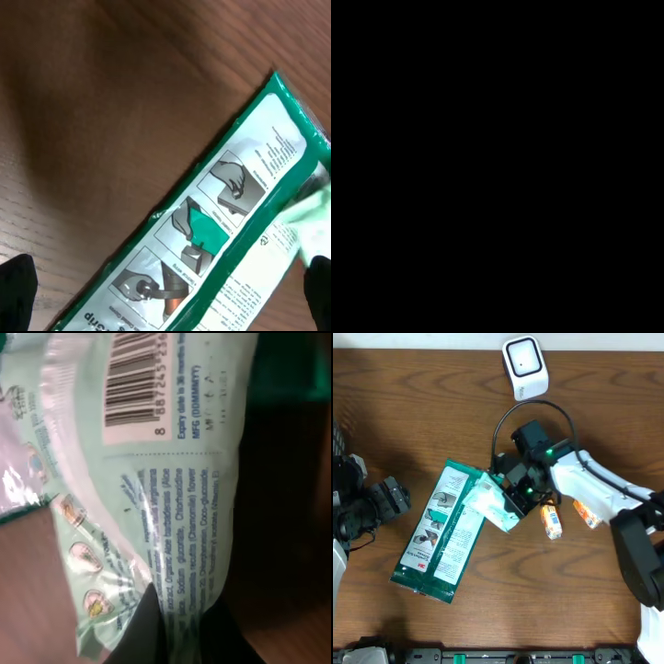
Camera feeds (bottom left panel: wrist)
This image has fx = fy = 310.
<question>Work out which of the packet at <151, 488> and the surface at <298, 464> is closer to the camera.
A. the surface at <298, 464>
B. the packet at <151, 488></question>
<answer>B. the packet at <151, 488></answer>
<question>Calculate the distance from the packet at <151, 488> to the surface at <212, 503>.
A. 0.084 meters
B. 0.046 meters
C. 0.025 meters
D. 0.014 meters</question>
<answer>D. 0.014 meters</answer>
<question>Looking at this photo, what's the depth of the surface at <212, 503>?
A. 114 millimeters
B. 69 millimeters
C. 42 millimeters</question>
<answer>B. 69 millimeters</answer>
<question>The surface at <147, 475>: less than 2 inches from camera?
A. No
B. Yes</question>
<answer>A. No</answer>
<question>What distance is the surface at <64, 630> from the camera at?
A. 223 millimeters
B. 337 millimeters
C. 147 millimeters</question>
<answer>C. 147 millimeters</answer>
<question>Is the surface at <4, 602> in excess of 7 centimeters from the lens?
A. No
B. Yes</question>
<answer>B. Yes</answer>
